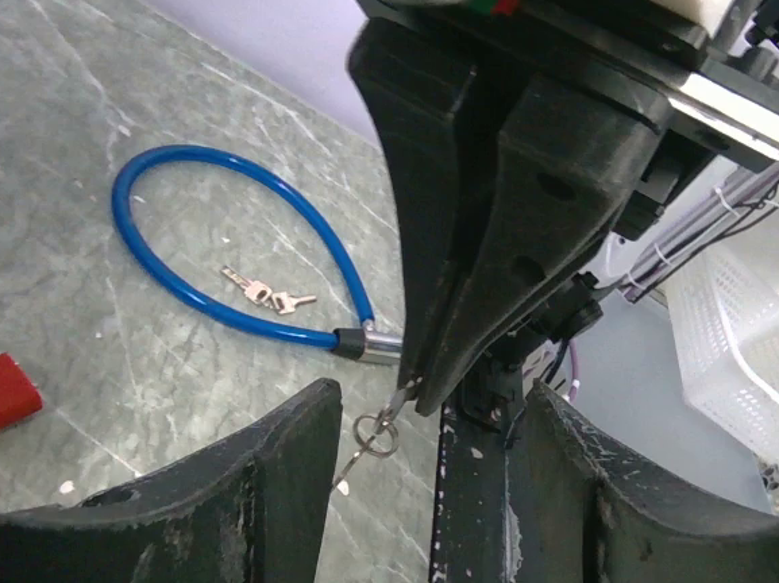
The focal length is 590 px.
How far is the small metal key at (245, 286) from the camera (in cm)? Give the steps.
Real size ≈ 4.0 cm
Edges: (223, 275), (271, 299)
Size in pixels = sqrt((271 - 223)^2 + (299 - 275)^2) = 54 px
Distance from the camera = focal length * real size / size in pixels = 590 * 4.0 / 54 = 43.7 cm
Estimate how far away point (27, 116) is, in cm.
42.1
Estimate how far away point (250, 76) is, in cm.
62.2
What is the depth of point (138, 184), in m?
0.45
